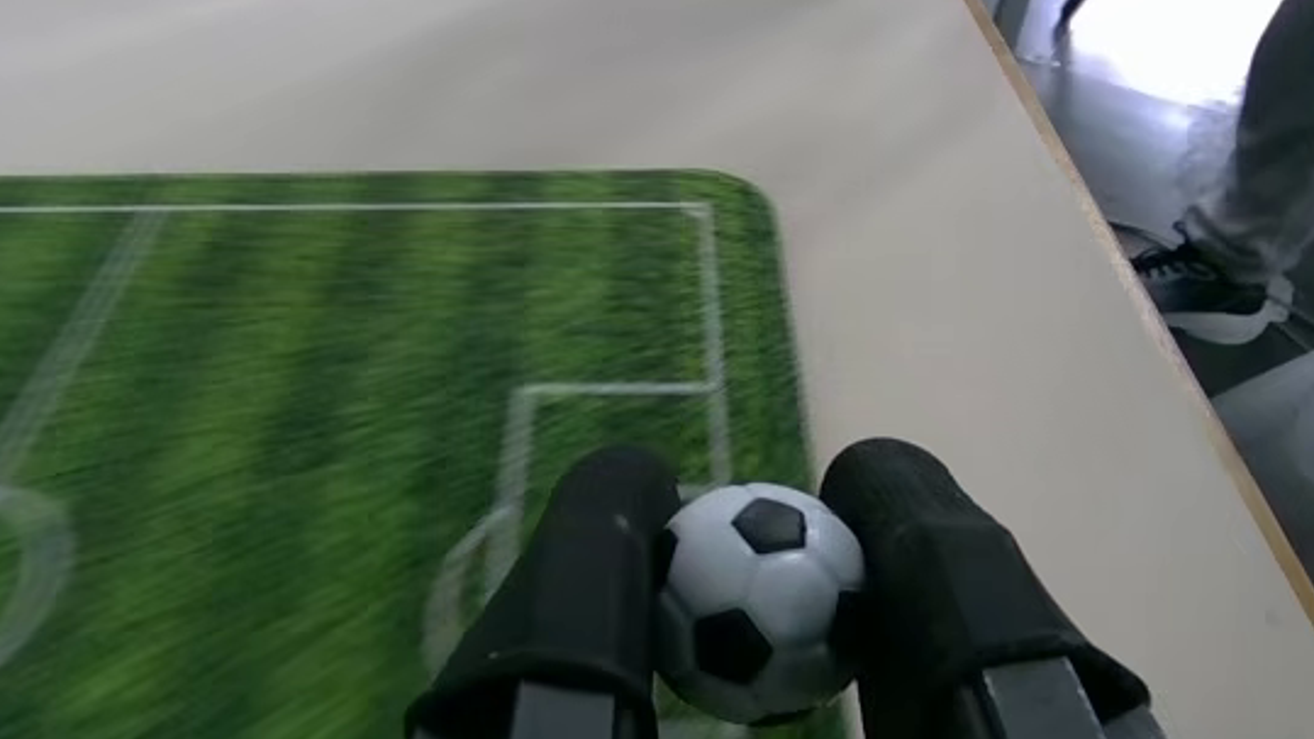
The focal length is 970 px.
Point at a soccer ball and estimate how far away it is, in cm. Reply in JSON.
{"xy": [754, 598], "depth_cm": 8.1}
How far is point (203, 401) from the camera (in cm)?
15.9
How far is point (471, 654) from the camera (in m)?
0.067
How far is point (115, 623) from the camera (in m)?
0.129
